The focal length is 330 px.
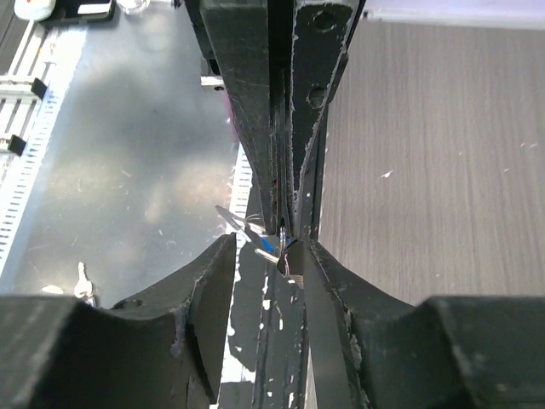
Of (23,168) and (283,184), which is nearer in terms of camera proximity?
(283,184)

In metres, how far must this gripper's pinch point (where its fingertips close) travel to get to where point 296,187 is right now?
0.034

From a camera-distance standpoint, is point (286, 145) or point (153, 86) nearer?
point (286, 145)

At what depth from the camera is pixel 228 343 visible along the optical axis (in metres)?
0.455

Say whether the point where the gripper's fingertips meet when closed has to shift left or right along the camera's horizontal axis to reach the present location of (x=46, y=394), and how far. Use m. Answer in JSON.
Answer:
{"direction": "left", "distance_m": 0.019}

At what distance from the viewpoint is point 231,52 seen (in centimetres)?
12.0

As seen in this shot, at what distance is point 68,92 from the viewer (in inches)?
23.70

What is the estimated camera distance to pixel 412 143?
21.26 inches

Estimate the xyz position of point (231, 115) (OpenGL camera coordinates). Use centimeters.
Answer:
(-7.3, 15.1, -56.9)

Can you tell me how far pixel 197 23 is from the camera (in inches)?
4.94

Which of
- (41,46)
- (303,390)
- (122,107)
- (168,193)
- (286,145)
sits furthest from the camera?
(41,46)

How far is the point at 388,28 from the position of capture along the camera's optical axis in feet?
2.023

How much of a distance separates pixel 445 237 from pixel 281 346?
11.26 inches

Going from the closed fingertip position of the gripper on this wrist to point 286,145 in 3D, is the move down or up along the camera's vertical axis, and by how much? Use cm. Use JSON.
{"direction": "up", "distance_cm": 4.5}

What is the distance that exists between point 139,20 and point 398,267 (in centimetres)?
65.3

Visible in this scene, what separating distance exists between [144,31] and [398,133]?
51.1 centimetres

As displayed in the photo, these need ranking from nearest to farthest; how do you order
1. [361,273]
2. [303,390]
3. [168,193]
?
[303,390] → [361,273] → [168,193]

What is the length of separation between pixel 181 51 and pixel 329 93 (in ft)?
1.864

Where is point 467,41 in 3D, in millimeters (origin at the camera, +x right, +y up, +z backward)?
(352, 295, -598)

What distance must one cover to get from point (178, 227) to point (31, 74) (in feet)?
1.406

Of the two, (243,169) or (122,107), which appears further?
(122,107)

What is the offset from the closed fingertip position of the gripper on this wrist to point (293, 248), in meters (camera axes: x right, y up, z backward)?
(0.014, -0.007, -0.038)

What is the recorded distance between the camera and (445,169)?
1.717 feet

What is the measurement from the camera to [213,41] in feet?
0.382

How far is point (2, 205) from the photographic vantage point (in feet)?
1.764

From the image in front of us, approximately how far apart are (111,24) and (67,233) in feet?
1.377

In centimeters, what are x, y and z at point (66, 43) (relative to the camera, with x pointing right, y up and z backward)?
(-40.0, 31.1, -63.7)
